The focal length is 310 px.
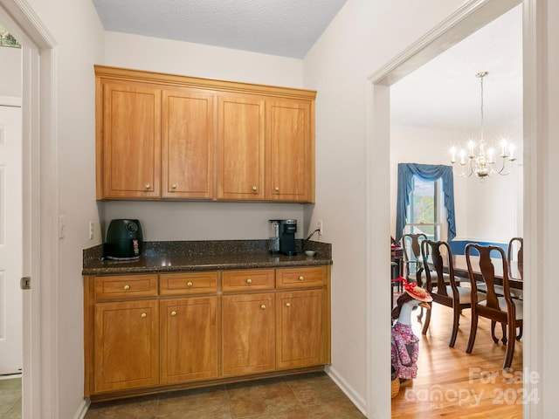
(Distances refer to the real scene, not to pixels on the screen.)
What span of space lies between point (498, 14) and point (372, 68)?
0.78 meters

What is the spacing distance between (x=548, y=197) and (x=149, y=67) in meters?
2.90

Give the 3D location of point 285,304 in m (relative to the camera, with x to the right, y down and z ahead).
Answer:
(0.04, 0.74, 2.44)

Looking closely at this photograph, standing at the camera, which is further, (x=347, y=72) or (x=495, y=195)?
(x=495, y=195)

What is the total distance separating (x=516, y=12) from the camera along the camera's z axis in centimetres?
235

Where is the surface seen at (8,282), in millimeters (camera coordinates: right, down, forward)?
(-2073, 558, 2385)

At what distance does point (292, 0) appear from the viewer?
2256 millimetres

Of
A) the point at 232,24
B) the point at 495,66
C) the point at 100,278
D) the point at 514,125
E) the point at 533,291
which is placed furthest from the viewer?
the point at 514,125

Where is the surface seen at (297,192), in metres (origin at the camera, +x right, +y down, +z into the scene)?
(0.16, -0.15, 2.82)

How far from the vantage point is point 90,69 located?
2260mm

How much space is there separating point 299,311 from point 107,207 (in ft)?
5.98

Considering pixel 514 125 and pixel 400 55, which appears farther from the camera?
pixel 514 125

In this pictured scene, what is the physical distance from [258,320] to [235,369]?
15.2 inches

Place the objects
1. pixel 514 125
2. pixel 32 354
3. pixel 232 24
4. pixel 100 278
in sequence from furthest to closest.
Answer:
pixel 514 125 → pixel 232 24 → pixel 100 278 → pixel 32 354

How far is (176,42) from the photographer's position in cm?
279

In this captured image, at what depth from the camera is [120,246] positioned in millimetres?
2375

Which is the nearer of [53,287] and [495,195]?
[53,287]

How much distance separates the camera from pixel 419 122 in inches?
210

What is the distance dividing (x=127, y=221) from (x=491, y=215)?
232 inches

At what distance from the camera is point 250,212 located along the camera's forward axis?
302cm

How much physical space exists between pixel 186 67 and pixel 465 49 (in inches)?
102

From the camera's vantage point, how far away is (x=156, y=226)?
2.77 m

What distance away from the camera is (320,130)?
2.74 metres
